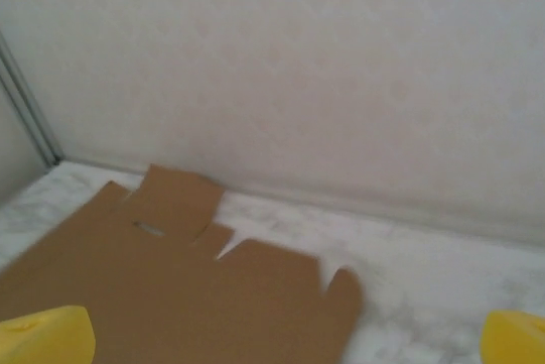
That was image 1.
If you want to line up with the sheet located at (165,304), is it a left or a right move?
left
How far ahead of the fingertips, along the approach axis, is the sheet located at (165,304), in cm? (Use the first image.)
about 30.8cm
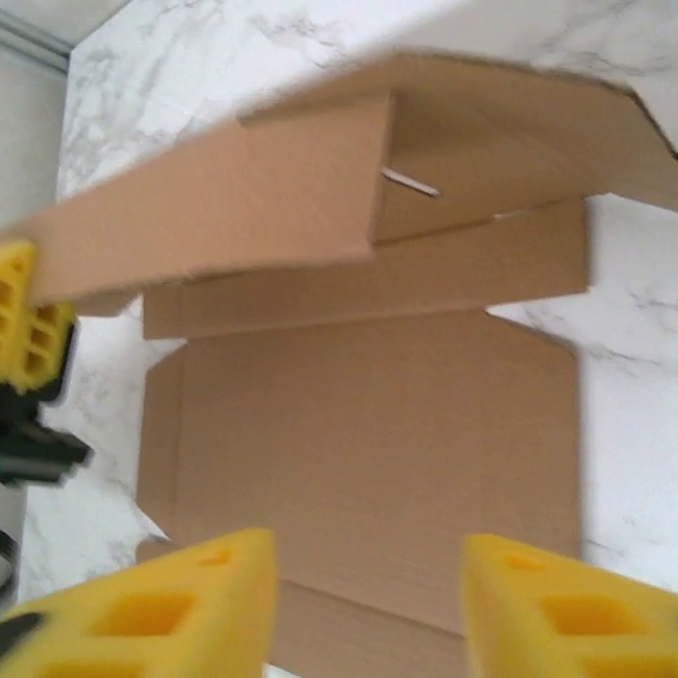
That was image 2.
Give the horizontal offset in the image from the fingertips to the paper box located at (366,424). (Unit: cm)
left: 0.2cm
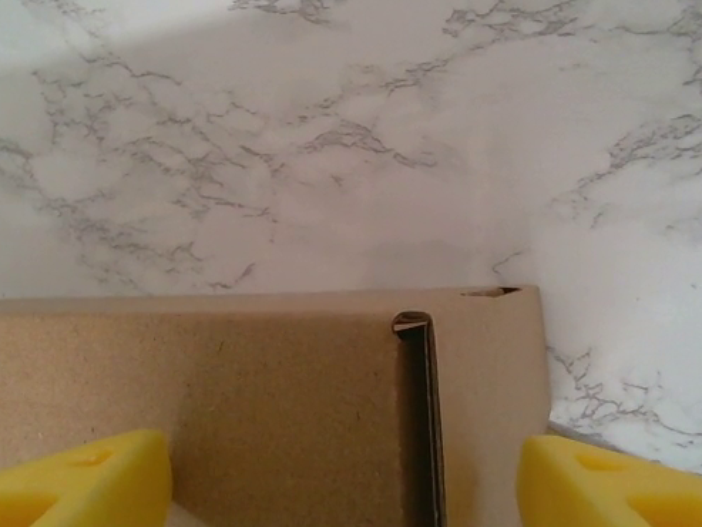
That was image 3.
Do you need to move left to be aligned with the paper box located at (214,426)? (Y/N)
Y
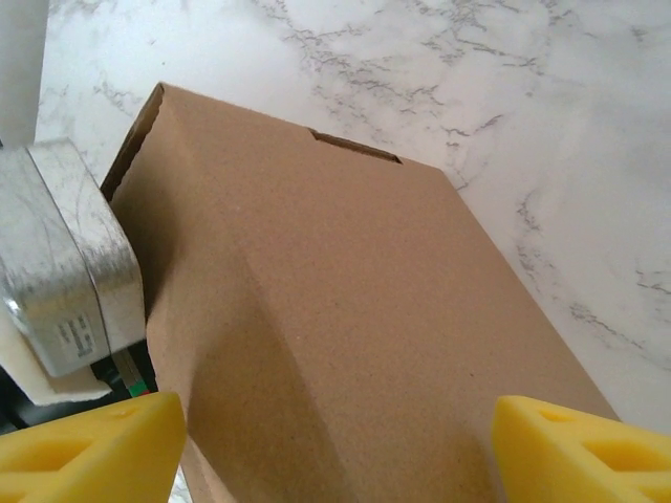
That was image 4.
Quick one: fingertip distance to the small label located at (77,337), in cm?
about 6.2cm
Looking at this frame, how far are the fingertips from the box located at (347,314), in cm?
about 2.2cm
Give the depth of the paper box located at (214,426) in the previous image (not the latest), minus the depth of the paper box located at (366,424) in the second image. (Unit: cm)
-22.7cm
